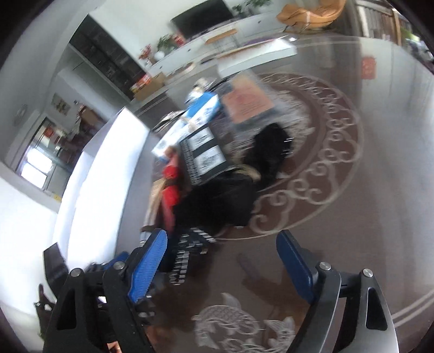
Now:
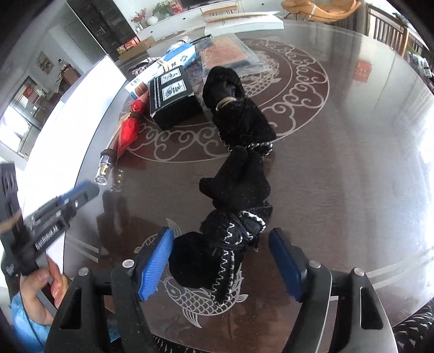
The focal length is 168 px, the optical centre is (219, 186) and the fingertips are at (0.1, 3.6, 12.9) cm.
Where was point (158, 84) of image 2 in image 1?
[190, 151]
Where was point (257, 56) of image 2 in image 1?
[283, 100]
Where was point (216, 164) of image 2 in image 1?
[267, 242]
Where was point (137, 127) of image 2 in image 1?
[176, 198]
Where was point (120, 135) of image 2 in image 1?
[160, 209]
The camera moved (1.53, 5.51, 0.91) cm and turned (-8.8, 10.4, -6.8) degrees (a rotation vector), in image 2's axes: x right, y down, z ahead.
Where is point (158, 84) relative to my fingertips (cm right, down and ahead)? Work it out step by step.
Match in image 1: (190, 151)
Lens distortion: too large to triangulate
Depth ≈ 19.3 cm
Right of the camera ≈ -8.5 cm
Down from the camera ≈ -14.4 cm
From the fingertips = (right, down, depth) - fingertips = (-8.5, -14.4, 19.3) - (0.1, 3.6, 12.9) = (-8.6, -18.0, 6.4) cm
Would closing now pinch that exact spot? no
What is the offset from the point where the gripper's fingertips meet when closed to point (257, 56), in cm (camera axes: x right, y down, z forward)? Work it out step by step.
Match in image 1: (283, 100)
Lens distortion: too large to triangulate
Depth ≈ 19.9 cm
Right of the camera ≈ 6.0 cm
Down from the camera ≈ -20.4 cm
From the fingertips = (right, down, depth) - fingertips = (6.0, -20.4, 19.9) - (0.1, 3.6, 12.9) = (5.9, -24.0, 7.0) cm
Would closing now pinch that exact spot? no
